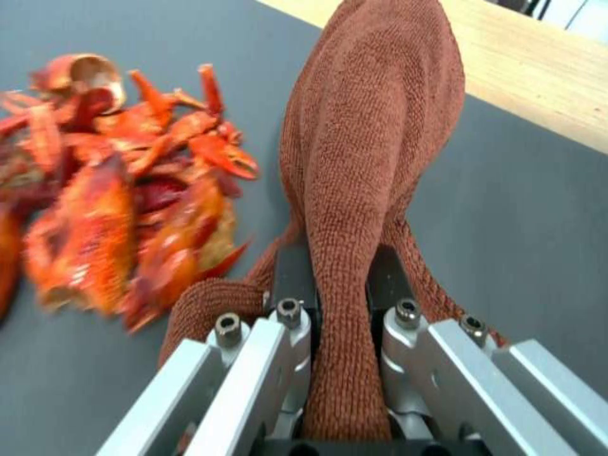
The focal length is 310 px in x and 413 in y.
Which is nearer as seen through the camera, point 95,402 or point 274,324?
point 274,324

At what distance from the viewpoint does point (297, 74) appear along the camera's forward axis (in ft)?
0.786

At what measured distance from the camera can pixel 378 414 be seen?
83 mm

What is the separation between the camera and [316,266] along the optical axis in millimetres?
98

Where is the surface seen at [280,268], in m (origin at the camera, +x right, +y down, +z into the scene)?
(-0.008, 0.010, 0.104)

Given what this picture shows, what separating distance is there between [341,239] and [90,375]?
0.303ft

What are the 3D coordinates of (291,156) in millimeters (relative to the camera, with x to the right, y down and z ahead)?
(-6, -24, 134)

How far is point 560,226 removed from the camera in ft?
0.602

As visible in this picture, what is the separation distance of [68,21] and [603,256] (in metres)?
0.380

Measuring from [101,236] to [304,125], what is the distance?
8.2 cm

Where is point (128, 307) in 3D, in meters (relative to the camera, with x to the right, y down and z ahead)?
(-0.060, 0.020, 0.104)

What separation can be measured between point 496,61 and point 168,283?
351 mm

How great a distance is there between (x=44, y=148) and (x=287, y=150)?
4.35 inches

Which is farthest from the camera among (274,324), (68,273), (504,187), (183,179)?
(504,187)

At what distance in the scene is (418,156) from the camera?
12.4 cm

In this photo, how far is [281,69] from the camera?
23.9cm

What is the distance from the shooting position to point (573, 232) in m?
0.182

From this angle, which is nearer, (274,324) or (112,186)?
(274,324)

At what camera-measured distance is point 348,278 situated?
9.4cm

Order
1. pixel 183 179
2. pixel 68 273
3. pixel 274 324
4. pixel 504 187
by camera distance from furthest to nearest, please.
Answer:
pixel 504 187 → pixel 183 179 → pixel 68 273 → pixel 274 324

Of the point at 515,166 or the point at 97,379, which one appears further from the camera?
the point at 515,166

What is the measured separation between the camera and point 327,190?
103 millimetres

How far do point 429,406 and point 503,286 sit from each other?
0.101 metres
